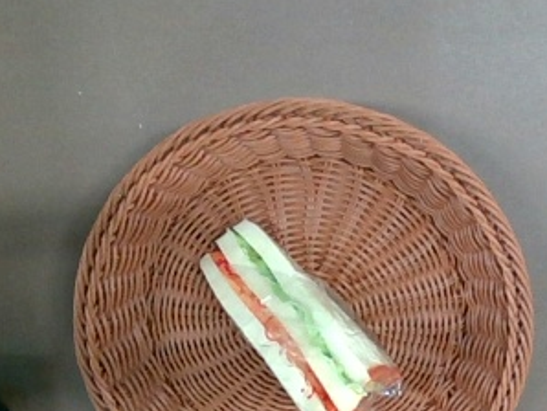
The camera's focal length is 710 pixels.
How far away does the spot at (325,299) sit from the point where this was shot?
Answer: 16.5 in
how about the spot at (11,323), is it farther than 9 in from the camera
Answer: Yes
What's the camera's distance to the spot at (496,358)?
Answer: 17.6 in
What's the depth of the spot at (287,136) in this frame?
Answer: 17.5 in
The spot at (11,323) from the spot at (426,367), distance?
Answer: 11.8 in
